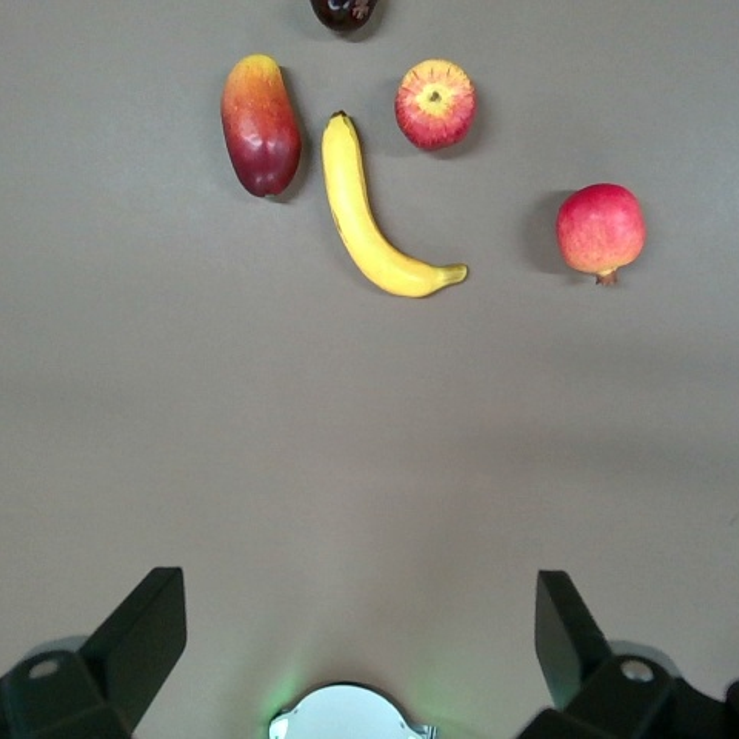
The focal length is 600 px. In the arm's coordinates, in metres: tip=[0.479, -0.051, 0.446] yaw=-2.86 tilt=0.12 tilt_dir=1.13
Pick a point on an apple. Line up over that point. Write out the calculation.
Apple: at (434, 105)
Going straight down, the gripper lands at: (423, 357)
Offset right in the picture: about 0.015 m
Offset up in the picture: about 0.225 m
Picture right, in the arm's axes = (cos(yaw), sin(yaw)) = (cos(-2.86), sin(-2.86)) = (-0.961, -0.278)
Picture up, in the arm's axes = (-sin(yaw), cos(yaw)) = (0.278, -0.961)
Move = offset right * picture right + offset up * picture up = 0.015 * (-0.961, -0.278) + 0.225 * (0.278, -0.961) = (0.048, -0.220) m
Goal = tip + move = (0.479, -0.051) + (0.048, -0.220) = (0.527, -0.271) m
Length of the move = sqrt(0.048^2 + (-0.220)^2) = 0.225 m
Lined up before the move (within 0.02 m)? 0.225 >= 0.02, so no
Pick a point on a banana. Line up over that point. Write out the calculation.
Banana: at (359, 225)
Going straight down, the gripper lands at: (423, 357)
Offset right in the picture: about -0.056 m
Offset up in the picture: about 0.130 m
Picture right, in the arm's axes = (cos(yaw), sin(yaw)) = (cos(-2.86), sin(-2.86)) = (-0.961, -0.278)
Picture up, in the arm's axes = (-sin(yaw), cos(yaw)) = (0.278, -0.961)
Move = offset right * picture right + offset up * picture up = -0.056 * (-0.961, -0.278) + 0.130 * (0.278, -0.961) = (0.090, -0.109) m
Goal = tip + move = (0.479, -0.051) + (0.090, -0.109) = (0.569, -0.160) m
Length of the move = sqrt(0.090^2 + (-0.109)^2) = 0.141 m
Lined up before the move (within 0.02 m)? 0.141 >= 0.02, so no
